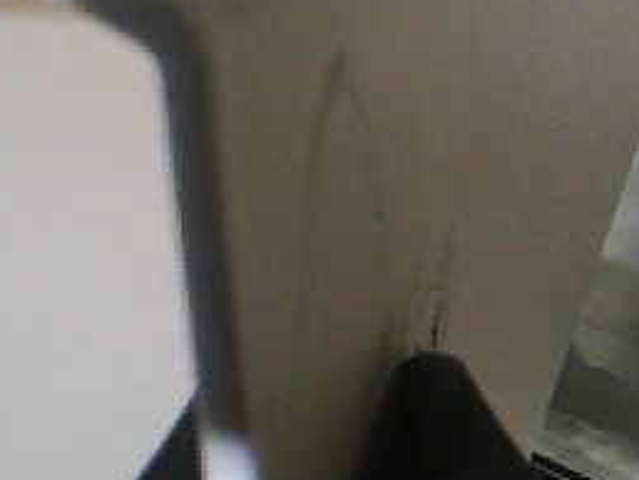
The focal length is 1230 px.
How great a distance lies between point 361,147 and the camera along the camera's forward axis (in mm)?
99

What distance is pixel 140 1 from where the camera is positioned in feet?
0.237

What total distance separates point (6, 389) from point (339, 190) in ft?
0.724

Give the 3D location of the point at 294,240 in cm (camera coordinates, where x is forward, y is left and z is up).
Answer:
(8.9, 0.2, 0.0)

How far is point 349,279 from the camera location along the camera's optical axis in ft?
0.335

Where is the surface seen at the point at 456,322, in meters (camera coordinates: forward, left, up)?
(0.153, -0.017, -0.010)

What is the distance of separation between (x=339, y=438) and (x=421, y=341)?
0.108 feet

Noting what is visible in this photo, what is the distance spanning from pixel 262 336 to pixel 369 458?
0.113 ft

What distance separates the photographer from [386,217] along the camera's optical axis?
0.360ft

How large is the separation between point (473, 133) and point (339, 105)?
0.048 metres

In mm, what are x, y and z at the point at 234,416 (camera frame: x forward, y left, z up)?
(85, 6, -12)

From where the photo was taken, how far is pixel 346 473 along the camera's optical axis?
0.109 m

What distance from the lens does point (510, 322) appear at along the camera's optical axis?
0.195 meters

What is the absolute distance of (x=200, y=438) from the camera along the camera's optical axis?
0.090 metres

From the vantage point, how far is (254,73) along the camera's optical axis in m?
0.076

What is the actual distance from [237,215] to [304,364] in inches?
0.82

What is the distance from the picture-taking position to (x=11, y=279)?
0.331 meters
